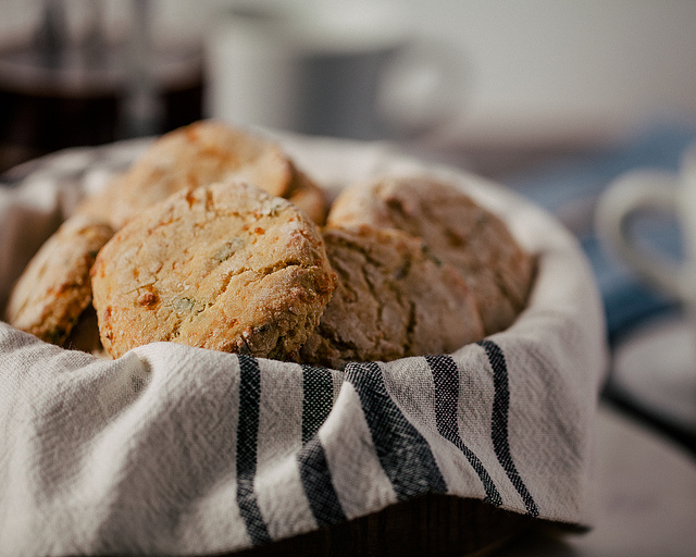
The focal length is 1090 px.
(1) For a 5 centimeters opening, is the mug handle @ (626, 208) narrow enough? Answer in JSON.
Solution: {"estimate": true}
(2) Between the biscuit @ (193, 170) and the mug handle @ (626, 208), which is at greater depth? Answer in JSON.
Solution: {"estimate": "mug handle"}
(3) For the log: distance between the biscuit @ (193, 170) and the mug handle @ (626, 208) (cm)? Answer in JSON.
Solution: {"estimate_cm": 18.5}
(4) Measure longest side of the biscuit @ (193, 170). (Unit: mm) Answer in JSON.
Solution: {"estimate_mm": 75}
